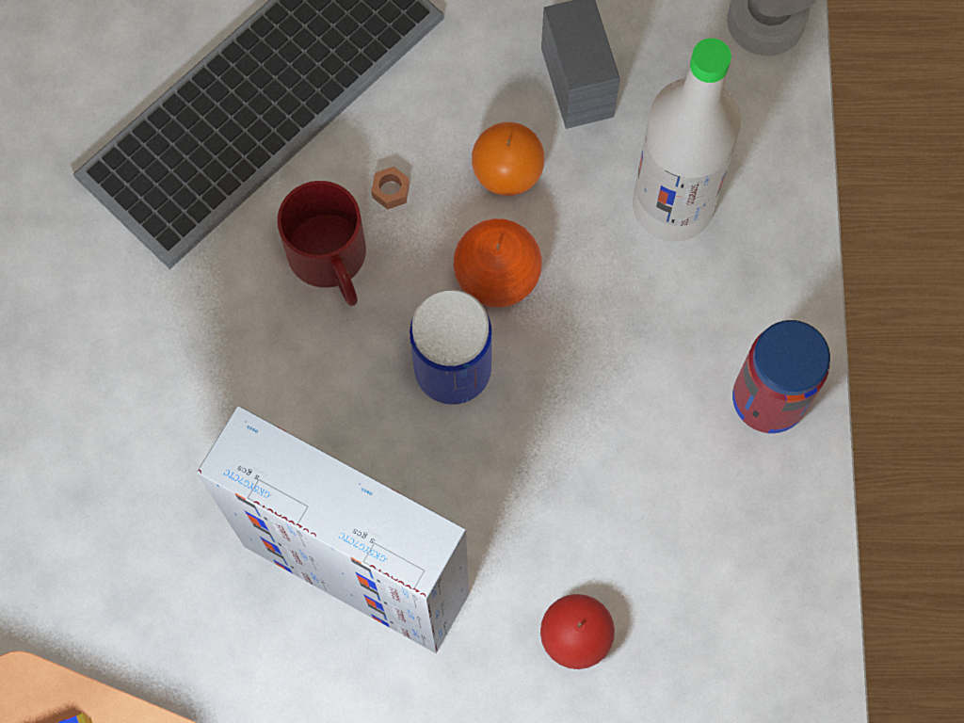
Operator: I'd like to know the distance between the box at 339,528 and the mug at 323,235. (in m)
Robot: 0.4
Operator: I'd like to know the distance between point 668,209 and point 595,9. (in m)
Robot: 0.2
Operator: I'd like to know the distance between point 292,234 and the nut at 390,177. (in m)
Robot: 0.1
